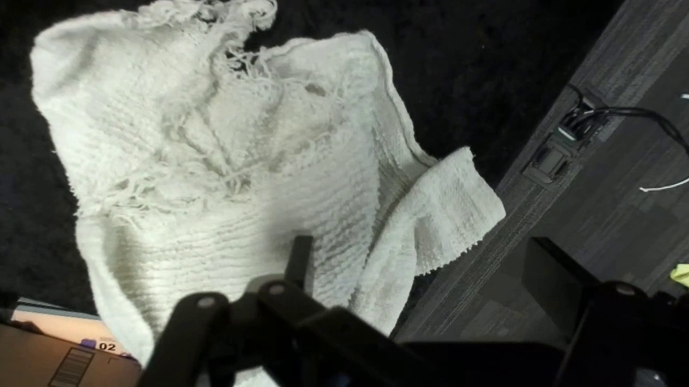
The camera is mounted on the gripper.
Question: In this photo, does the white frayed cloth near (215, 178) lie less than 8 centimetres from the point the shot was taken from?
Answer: no

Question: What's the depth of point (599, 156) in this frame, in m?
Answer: about 1.388 metres

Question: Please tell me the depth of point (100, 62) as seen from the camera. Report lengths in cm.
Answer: about 18.4 centimetres

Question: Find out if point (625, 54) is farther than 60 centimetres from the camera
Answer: yes

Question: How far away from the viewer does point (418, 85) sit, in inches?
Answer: about 8.9 inches

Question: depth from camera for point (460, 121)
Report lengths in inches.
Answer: about 9.4 inches

